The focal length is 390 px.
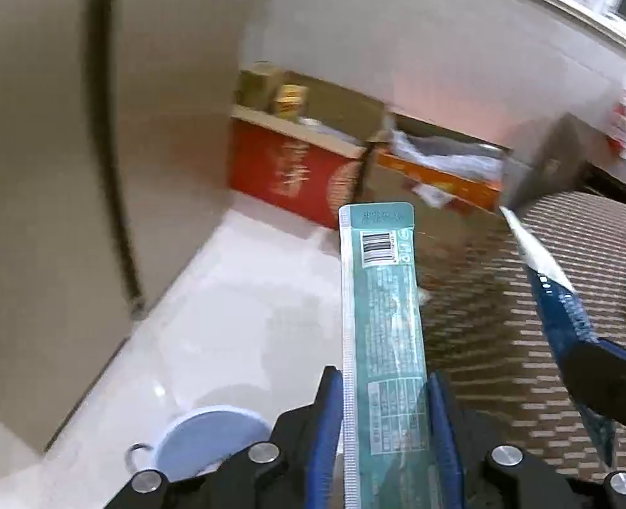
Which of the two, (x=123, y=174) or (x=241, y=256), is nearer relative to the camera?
(x=123, y=174)

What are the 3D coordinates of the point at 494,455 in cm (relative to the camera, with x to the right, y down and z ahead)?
(3.6, 4.1, 6.7)

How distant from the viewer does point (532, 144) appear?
108.6 centimetres

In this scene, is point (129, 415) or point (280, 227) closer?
point (129, 415)

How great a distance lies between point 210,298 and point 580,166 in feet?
3.27

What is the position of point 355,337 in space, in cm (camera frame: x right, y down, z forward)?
(1.4, 2.8, 13.0)

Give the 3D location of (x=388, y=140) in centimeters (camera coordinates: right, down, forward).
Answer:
(21.2, -33.3, 110.2)

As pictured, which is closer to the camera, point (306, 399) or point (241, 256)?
point (306, 399)

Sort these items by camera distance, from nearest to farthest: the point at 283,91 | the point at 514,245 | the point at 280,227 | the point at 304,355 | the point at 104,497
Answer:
the point at 514,245 < the point at 104,497 < the point at 304,355 < the point at 283,91 < the point at 280,227

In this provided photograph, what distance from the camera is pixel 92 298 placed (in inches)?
28.85

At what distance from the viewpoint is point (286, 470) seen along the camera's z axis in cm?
7.5

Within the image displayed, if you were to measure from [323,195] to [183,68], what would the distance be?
665 mm

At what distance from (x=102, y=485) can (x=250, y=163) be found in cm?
104.0

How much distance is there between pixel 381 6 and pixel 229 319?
102.3 cm

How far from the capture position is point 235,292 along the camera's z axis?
1.10 m

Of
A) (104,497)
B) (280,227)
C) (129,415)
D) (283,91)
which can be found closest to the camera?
(104,497)

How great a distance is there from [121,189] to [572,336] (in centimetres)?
77.8

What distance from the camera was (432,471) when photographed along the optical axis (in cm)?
9.7

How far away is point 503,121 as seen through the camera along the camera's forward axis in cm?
108.8

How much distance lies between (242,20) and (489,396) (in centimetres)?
94.9

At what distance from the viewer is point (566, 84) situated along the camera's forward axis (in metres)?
0.92

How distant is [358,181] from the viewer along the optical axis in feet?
3.89

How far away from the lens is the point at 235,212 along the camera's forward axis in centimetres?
133.0
